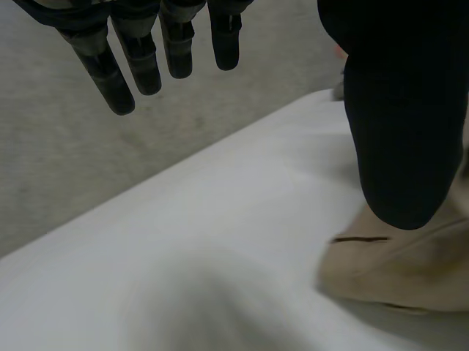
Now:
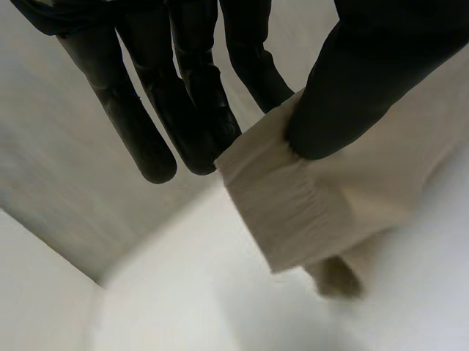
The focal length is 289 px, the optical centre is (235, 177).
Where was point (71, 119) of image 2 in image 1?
out of view
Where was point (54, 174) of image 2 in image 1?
out of view
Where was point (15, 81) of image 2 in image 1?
out of view
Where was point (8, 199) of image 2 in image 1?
out of view
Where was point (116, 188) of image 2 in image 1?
out of view
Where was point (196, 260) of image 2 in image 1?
out of view
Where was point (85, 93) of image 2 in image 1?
out of view
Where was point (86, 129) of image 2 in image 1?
out of view
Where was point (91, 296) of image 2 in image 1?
out of view
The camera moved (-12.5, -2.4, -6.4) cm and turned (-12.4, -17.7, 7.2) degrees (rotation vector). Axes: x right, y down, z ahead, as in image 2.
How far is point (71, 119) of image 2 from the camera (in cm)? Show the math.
Same point in image 1: out of view, so can't triangulate
Estimated depth: about 60.7 cm
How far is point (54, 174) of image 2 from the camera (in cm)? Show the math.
Same point in image 1: out of view, so can't triangulate
Estimated depth: about 63.1 cm
